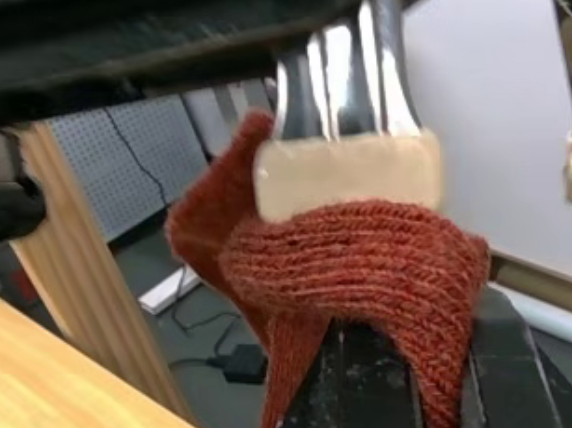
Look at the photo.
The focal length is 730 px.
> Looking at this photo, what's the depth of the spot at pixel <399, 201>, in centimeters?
Around 8.2 centimeters
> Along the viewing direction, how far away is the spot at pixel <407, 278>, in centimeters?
Around 7.3 centimeters
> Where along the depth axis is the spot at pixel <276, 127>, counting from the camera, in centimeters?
Around 9.1 centimeters
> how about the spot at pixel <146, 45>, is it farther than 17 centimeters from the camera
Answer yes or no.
No
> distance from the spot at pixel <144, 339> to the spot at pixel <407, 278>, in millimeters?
Around 451 millimeters
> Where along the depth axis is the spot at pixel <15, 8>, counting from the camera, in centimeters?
Around 8.1 centimeters
